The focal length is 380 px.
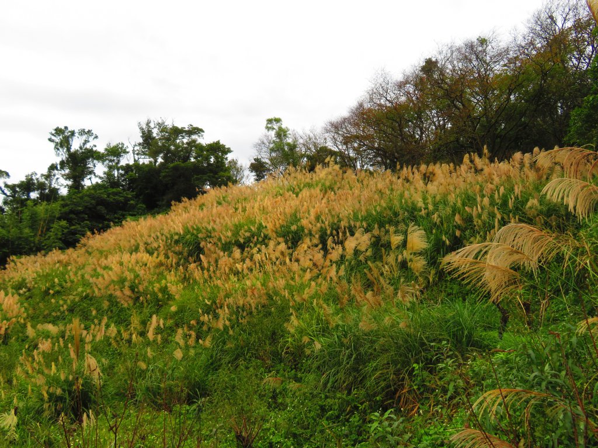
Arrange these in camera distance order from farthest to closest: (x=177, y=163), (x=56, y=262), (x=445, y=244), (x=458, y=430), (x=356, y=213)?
(x=177, y=163)
(x=56, y=262)
(x=356, y=213)
(x=445, y=244)
(x=458, y=430)

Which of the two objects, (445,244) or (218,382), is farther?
(445,244)

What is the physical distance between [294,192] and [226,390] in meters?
6.16

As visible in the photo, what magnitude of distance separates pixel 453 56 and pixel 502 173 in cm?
2197

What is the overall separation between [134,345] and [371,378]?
10.4 ft

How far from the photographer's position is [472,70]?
22703mm

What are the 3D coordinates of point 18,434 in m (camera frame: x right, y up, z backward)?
(-2.32, -1.75, -3.18)

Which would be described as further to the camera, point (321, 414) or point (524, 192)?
point (524, 192)

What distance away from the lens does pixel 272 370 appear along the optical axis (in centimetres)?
389

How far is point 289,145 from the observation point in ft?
147

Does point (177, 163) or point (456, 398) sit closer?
point (456, 398)

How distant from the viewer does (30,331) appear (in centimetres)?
477

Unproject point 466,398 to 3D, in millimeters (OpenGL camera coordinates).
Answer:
(1076, -1125, -2469)

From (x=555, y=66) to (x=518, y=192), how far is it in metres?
21.6

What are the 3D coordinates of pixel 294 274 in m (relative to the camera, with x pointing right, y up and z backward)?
(-0.07, -0.70, -5.30)

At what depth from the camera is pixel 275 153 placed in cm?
4600

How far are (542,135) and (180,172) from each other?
2329 cm

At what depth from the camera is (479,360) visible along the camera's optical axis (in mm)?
2732

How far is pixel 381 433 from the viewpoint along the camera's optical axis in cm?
246

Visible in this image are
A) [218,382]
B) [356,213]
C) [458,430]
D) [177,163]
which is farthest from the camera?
[177,163]

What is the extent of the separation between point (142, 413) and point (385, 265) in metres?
2.85

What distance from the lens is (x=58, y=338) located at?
5.54 m

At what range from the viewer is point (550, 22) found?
2275 centimetres
